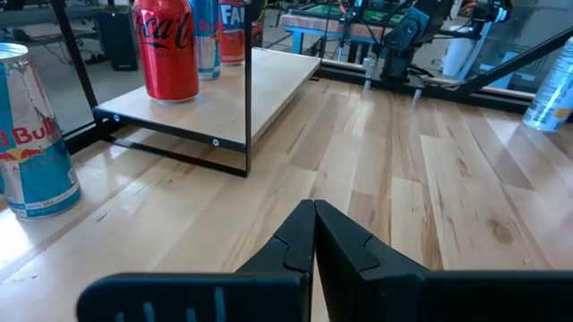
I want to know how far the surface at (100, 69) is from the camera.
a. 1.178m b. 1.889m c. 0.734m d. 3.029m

d.

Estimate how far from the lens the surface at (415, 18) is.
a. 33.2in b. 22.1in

b.

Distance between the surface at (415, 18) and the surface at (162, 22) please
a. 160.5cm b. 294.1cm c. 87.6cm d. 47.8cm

d.

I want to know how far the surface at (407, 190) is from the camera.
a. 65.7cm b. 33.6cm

b.

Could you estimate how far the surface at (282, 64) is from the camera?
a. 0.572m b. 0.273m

a.

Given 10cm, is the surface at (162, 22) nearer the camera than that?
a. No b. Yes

a.

